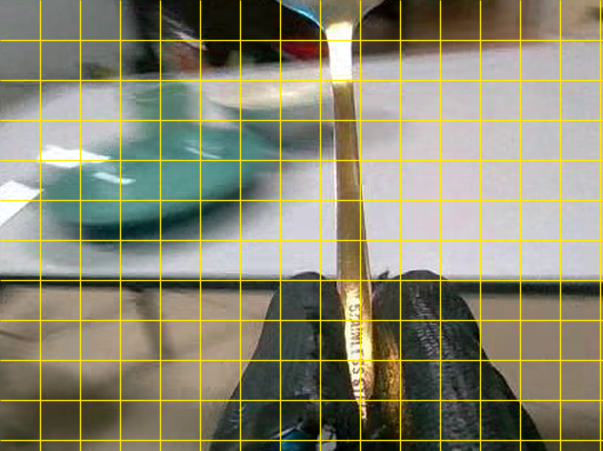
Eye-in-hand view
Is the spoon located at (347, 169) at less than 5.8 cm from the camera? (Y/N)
N
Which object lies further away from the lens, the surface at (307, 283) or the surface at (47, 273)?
the surface at (47, 273)
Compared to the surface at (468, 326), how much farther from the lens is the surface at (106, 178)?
48.5 cm
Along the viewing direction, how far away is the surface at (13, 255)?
47.2 cm
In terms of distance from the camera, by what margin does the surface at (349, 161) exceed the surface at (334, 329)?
4.1 cm
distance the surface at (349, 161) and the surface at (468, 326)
5.3 cm
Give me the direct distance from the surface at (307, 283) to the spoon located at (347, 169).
3.7 cm
